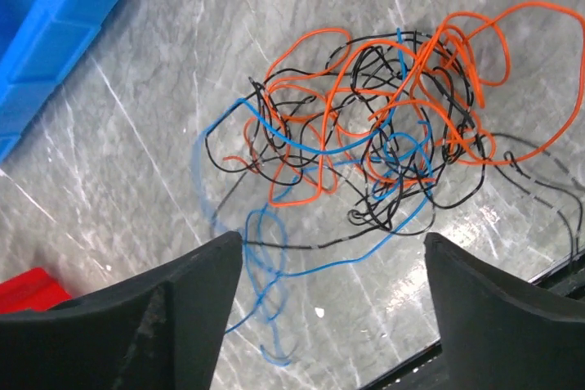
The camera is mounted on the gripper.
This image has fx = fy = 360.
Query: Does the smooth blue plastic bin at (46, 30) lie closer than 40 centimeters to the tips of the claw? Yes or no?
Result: yes
